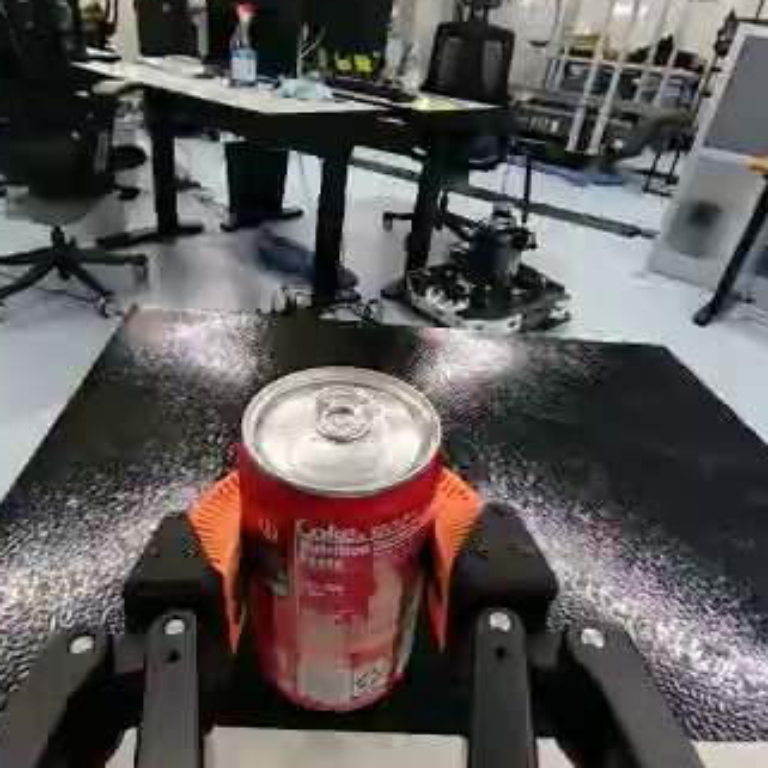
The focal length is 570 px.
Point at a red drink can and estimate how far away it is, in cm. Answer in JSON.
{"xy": [328, 604], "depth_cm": 17.0}
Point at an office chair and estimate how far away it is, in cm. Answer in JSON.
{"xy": [39, 92], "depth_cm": 165.4}
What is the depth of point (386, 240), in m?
3.217
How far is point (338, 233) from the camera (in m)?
2.147
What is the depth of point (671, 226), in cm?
309.0
